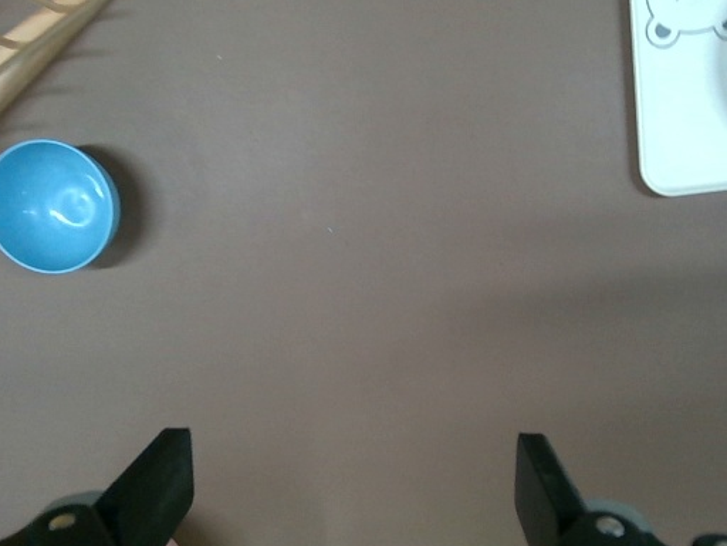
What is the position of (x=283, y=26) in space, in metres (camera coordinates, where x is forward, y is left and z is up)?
(0.573, 0.084, 0.259)

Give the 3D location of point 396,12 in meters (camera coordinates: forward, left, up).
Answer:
(0.563, -0.035, 0.272)

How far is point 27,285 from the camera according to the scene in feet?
2.09

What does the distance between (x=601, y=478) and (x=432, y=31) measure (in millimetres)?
535

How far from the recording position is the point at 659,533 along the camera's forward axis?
0.64 m

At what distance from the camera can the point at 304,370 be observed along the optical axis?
0.63 m

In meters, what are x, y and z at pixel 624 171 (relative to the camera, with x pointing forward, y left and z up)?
(0.573, -0.280, 0.109)

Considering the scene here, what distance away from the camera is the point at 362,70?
0.57 metres

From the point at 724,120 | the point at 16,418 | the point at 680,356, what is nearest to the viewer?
the point at 724,120

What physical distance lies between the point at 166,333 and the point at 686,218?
0.59 metres

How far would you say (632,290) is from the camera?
23.31 inches

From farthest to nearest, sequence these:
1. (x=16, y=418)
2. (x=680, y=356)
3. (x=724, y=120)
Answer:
(x=16, y=418) → (x=680, y=356) → (x=724, y=120)

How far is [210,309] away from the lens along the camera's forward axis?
24.70 inches

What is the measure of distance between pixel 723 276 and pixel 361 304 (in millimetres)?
400

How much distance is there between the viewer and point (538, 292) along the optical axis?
1.967ft

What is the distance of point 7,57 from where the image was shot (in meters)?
0.55

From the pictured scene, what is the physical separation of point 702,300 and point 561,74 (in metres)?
0.29

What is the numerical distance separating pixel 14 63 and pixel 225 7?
0.22 meters

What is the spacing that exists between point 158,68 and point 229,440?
42.0 centimetres

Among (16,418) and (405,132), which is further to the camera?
(16,418)

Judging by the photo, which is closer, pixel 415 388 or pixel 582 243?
pixel 582 243

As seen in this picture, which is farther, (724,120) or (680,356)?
(680,356)

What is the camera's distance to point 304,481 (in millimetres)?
654
